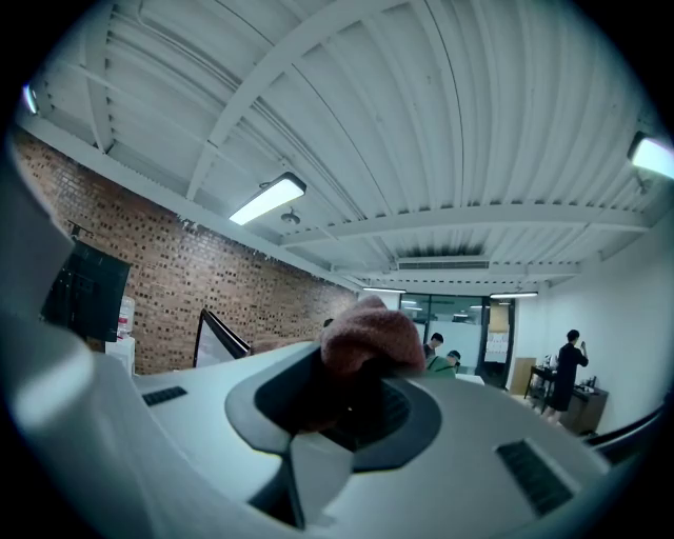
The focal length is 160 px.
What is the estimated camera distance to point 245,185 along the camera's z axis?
155.7cm

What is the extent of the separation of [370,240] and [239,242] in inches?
79.18

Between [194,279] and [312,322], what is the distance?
2.512 meters

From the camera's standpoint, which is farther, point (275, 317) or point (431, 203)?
point (275, 317)

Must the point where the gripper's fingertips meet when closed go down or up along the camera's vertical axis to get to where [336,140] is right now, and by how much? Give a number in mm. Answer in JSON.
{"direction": "up", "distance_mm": 962}

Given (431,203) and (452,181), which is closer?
(452,181)

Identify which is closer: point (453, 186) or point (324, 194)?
point (453, 186)

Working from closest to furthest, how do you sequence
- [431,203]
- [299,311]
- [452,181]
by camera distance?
[452,181] → [431,203] → [299,311]

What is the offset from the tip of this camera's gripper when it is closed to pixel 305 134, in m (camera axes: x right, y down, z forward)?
(-0.196, -1.008, 0.827)

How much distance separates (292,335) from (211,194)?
9.267 feet

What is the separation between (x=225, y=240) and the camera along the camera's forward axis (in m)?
2.046

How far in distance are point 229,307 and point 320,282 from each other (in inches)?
82.67

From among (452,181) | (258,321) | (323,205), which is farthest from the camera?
(258,321)

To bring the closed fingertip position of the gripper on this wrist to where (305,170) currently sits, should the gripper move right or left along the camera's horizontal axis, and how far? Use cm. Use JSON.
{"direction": "left", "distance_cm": 24.7}

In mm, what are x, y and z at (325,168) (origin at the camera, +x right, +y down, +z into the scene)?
(-73, -853, 1246)

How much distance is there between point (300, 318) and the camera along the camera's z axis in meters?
3.241

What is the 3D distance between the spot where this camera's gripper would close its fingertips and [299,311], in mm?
3314

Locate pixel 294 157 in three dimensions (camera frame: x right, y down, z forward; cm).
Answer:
(-33.4, -92.3, 115.6)

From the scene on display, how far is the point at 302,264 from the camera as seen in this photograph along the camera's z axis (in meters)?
3.272

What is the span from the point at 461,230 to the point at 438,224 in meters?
0.573

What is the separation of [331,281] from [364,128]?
349.9 cm

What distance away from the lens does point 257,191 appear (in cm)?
164.0

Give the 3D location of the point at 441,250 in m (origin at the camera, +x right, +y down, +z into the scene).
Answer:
(1.679, -0.279, 2.214)

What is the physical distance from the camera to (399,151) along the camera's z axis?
3.094ft

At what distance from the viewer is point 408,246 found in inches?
93.52

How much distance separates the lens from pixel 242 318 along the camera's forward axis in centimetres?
224.6

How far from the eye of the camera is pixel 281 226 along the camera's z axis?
2475 millimetres
